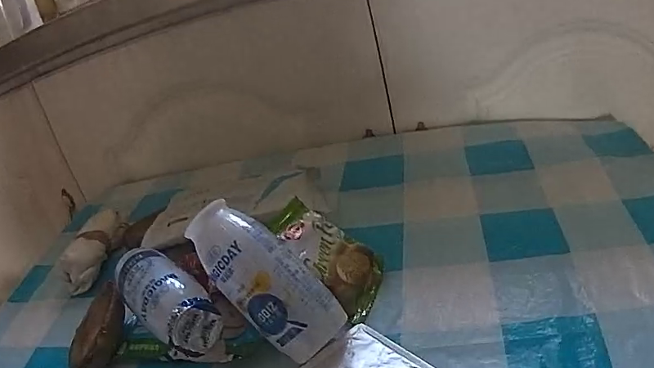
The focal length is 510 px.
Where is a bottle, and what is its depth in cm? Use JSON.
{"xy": [247, 262], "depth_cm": 25.1}
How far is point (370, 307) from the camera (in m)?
0.30
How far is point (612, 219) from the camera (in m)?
0.32
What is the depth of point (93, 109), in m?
0.51
